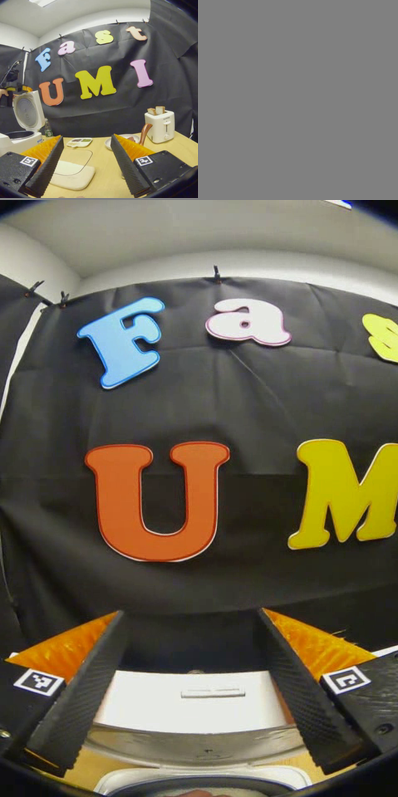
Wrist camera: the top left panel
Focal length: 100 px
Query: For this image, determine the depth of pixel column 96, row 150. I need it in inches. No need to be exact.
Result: 18 in
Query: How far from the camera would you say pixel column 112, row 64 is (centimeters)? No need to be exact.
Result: 88 cm
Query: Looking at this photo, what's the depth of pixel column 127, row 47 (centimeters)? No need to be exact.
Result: 85 cm
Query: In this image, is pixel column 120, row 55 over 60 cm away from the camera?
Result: Yes
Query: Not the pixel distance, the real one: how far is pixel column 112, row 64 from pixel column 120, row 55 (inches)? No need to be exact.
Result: 5 in
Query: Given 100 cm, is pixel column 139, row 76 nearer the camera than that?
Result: Yes
